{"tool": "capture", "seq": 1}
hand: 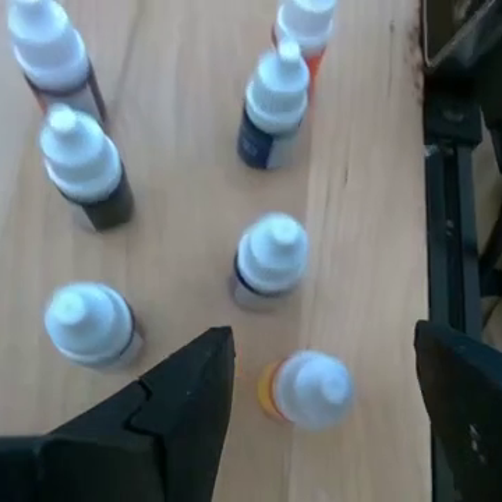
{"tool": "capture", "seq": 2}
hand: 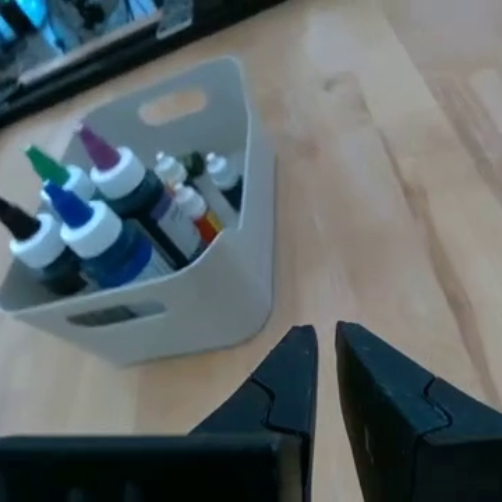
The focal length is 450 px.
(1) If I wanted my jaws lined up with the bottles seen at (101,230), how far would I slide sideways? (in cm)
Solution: 9.6 to the left
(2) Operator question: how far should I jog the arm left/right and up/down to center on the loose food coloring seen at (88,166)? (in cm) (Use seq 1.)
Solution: 5.5 to the left, 3.9 up
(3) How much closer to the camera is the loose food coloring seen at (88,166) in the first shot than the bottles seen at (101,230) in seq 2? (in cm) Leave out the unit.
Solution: 11.1
